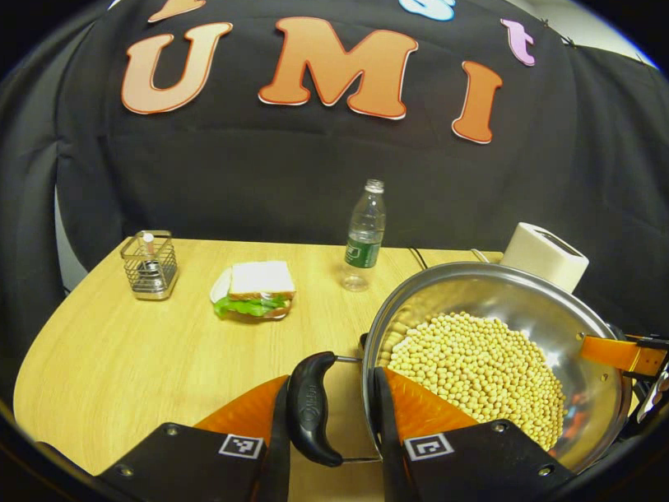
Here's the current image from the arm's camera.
Does moving the black looped pot handle at <308, 401> to where the sandwich at <261, 292> is mean moving it farther from the camera or closer to the camera?
farther
Is the sandwich at <261, 292> narrower than 5.9 cm or not?
no
